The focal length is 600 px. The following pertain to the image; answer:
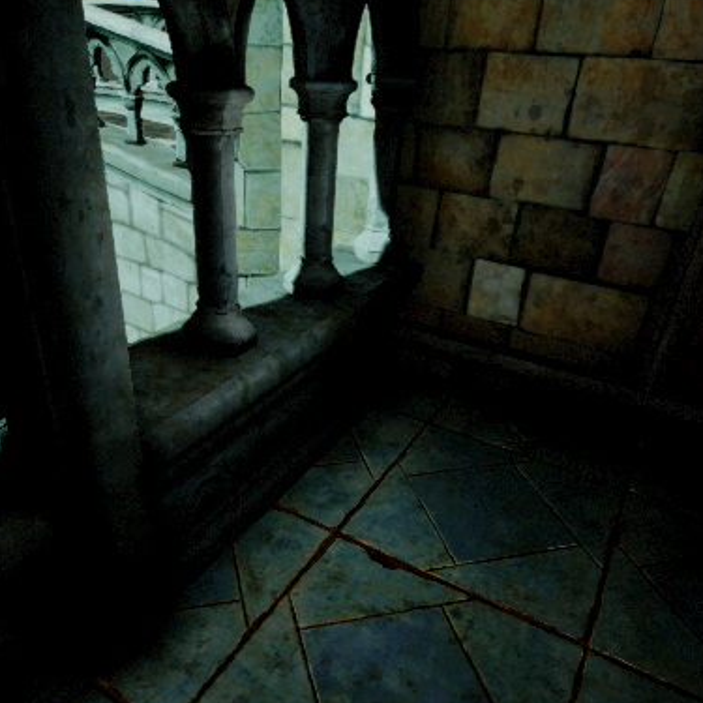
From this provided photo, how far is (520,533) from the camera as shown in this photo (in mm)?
3480

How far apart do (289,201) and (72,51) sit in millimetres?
3639

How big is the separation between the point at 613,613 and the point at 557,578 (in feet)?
1.00

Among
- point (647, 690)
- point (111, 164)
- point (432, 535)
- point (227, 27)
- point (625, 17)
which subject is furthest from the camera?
point (111, 164)

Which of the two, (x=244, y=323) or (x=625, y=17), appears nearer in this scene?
(x=244, y=323)

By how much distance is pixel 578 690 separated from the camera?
2.61 m

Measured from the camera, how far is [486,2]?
4.01m

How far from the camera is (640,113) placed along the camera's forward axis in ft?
12.6

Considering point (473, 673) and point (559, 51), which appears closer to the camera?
point (473, 673)

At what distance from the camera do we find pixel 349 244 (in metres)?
5.13

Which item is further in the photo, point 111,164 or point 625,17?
point 111,164

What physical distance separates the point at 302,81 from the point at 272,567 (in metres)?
2.63

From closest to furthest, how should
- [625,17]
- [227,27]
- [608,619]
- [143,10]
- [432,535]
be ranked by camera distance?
1. [227,27]
2. [608,619]
3. [432,535]
4. [625,17]
5. [143,10]

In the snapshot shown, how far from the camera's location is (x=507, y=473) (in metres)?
3.98

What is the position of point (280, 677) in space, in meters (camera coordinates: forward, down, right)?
(2.54, 1.44, -0.31)

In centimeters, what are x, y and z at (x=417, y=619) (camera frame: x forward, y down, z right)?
(288, 132, 32)

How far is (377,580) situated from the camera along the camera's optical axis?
3077mm

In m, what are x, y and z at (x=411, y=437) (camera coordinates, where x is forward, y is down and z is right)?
(4.27, 0.62, 0.42)

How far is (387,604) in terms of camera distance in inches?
116

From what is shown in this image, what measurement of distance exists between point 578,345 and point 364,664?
2.87 meters

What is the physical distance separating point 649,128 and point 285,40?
8.82 ft

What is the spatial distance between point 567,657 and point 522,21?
12.1 feet

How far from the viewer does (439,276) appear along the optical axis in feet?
15.9
